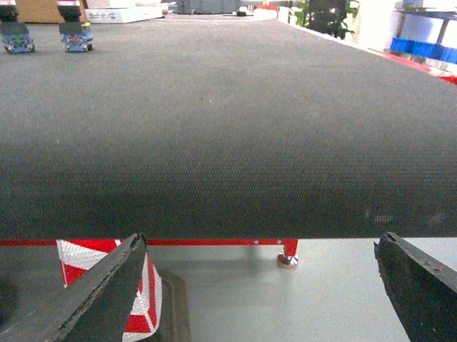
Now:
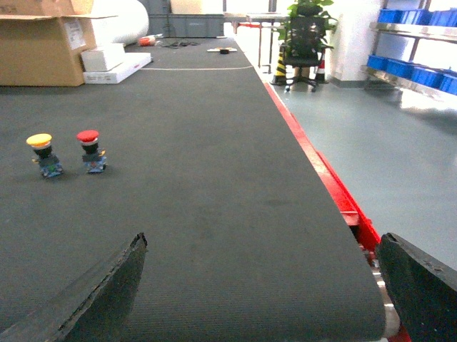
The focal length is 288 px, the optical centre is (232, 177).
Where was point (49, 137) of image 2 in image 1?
out of view
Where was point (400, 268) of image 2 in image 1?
on the gripper
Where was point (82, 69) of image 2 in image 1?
[84, 6]
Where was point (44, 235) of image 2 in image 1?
out of view
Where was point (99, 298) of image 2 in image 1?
on the gripper
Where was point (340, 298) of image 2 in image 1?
out of view
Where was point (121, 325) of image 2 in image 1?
on the gripper
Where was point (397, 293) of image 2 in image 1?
on the gripper
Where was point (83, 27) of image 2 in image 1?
out of view
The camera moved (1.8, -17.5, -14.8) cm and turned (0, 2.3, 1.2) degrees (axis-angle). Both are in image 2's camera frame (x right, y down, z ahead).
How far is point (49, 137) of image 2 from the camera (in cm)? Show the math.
Match in image 1: out of view, so can't triangulate
Depth ~ 52.5 cm
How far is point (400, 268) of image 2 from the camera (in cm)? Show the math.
Match in image 1: it moves with the camera, so can't triangulate
Depth ~ 8.7 cm
